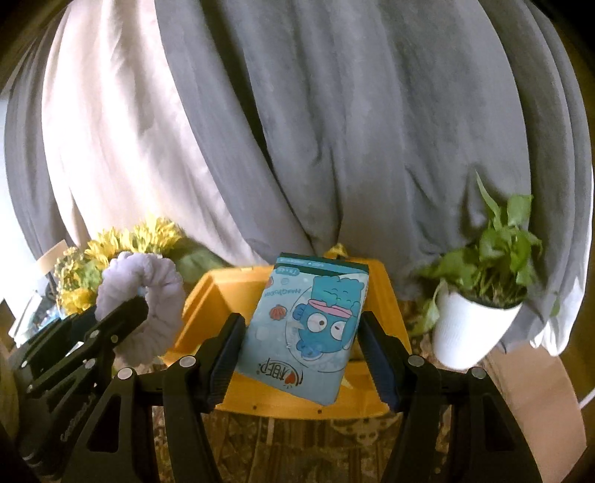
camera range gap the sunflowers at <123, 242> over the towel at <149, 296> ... 0.163 metres
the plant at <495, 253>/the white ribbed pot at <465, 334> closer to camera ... the plant
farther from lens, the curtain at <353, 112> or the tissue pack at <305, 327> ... the curtain
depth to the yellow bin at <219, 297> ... 0.382 metres
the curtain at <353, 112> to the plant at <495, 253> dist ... 0.223 metres
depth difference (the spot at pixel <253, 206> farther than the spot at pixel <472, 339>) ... 0.109 metres
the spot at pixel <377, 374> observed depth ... 0.082 metres
